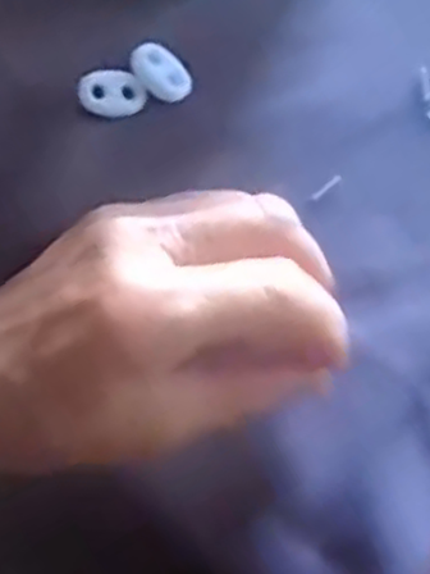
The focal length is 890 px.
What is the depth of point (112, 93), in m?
0.297
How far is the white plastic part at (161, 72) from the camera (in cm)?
30.4
